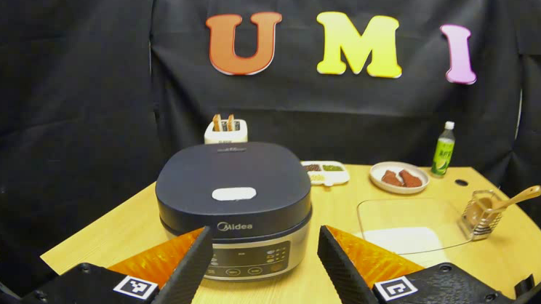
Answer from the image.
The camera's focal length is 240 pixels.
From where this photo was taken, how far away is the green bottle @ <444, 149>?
581 millimetres
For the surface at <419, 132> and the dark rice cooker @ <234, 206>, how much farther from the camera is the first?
529 millimetres
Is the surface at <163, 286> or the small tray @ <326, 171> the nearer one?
the surface at <163, 286>
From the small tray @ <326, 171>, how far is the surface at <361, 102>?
336 millimetres
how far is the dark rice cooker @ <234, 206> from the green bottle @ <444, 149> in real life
678 millimetres
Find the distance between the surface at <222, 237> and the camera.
245 millimetres
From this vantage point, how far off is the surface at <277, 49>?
789 millimetres
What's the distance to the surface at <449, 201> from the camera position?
484 millimetres
